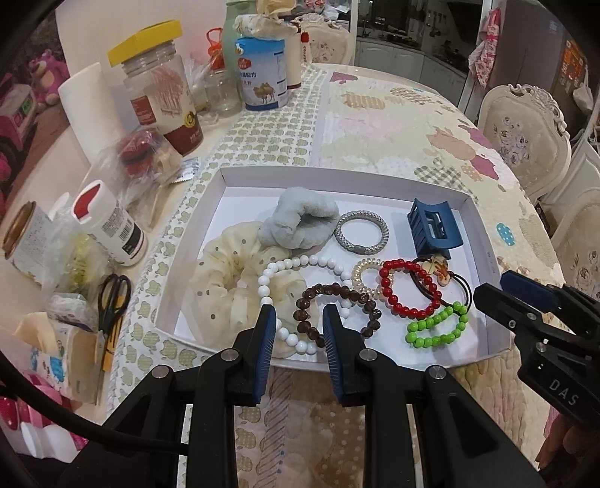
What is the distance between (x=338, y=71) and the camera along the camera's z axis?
0.605 meters

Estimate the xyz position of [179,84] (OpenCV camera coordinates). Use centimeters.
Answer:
(-19.3, -26.9, 25.9)

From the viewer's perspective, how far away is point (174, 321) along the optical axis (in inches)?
7.64

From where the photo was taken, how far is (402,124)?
395 millimetres

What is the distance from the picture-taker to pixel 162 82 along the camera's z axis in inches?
9.12

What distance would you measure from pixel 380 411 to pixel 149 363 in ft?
0.727

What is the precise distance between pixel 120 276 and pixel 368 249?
0.962ft

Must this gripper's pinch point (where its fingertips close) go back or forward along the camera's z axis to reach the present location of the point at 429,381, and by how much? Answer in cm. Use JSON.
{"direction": "back", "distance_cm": 7.0}

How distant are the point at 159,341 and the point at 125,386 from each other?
0.072 meters

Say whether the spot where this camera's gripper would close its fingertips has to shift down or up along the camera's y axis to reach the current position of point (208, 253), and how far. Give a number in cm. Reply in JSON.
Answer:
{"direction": "up", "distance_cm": 3.4}

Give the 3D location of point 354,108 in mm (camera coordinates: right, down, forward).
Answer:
(120, -314, 424)

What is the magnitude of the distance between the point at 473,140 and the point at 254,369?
2.022ft

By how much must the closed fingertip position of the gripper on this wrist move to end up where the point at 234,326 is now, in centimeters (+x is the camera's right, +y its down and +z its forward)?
(-5.2, 2.3, 4.0)

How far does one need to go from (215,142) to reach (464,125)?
2.014 feet

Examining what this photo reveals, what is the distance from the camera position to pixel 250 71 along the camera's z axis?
0.345 meters

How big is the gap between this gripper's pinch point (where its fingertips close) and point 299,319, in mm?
44

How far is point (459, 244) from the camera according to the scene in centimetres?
20.2

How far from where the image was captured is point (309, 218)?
0.755 ft

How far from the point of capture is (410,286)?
0.212 metres

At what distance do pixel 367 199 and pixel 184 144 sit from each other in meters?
0.320

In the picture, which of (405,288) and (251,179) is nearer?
(405,288)

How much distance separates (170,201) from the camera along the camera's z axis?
0.962 ft

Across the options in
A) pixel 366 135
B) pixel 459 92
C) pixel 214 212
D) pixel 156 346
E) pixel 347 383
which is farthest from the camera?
pixel 459 92

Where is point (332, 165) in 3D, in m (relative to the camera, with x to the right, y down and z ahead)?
(0.047, -0.125, 0.314)

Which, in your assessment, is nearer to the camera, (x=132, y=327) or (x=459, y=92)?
(x=132, y=327)

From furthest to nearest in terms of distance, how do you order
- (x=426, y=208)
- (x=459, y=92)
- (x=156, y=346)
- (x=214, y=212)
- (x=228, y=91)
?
(x=459, y=92), (x=228, y=91), (x=214, y=212), (x=426, y=208), (x=156, y=346)

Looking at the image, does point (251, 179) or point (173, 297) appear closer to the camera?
point (173, 297)
